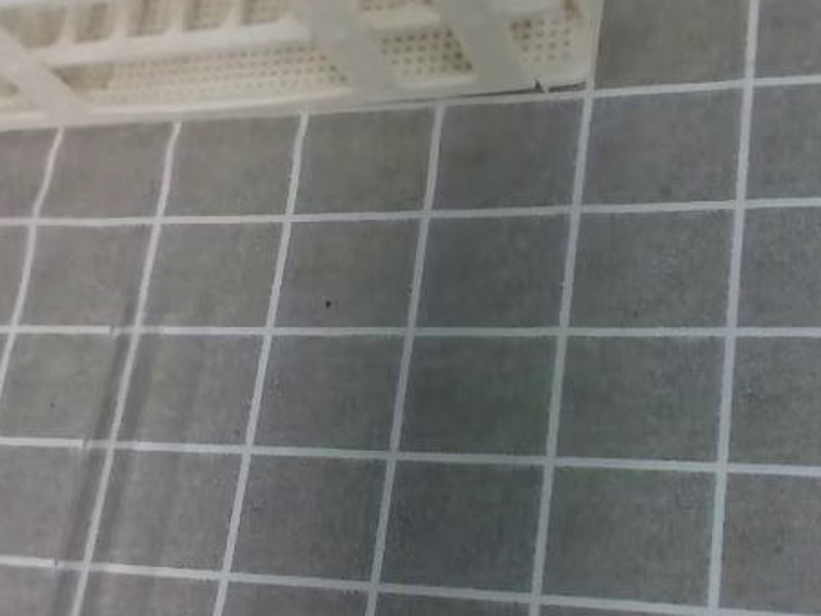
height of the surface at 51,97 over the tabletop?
1.7 centimeters
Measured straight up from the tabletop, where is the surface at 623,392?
0.0 centimeters
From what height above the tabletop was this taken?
28.9 centimeters
